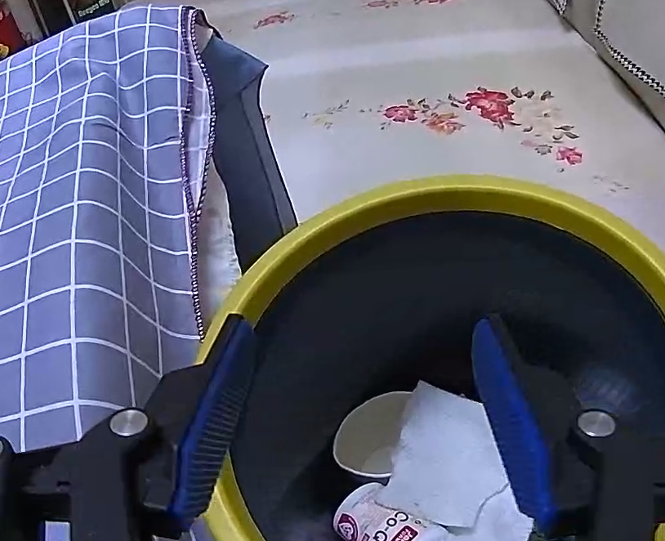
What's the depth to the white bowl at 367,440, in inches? 13.2 inches
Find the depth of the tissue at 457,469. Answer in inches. 11.7 inches
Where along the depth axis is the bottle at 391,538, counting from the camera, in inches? 10.5 inches
